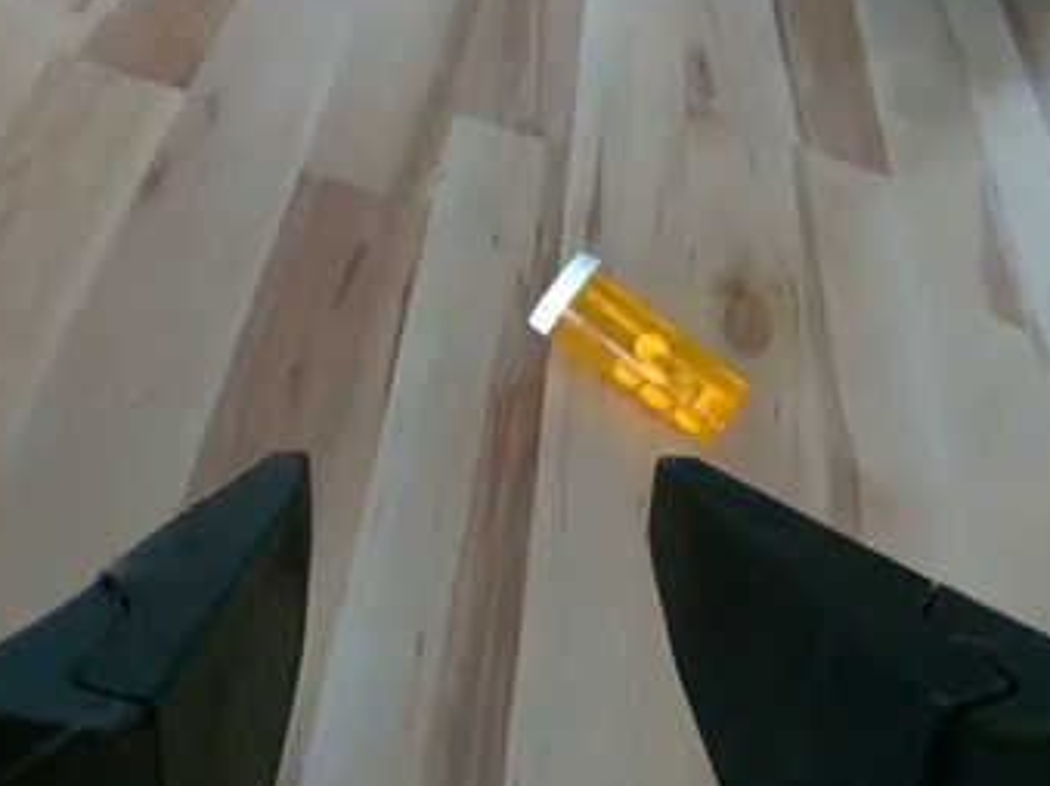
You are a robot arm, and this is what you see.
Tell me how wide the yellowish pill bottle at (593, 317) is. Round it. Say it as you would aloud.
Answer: Two centimetres.
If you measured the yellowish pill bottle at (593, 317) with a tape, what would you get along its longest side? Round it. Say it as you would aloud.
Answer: Six centimetres.
